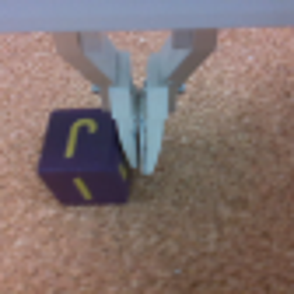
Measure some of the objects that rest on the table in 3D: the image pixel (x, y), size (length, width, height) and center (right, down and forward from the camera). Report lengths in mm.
1. purple cube: [82, 162], [34, 31, 43], [-26, 7, 173] mm

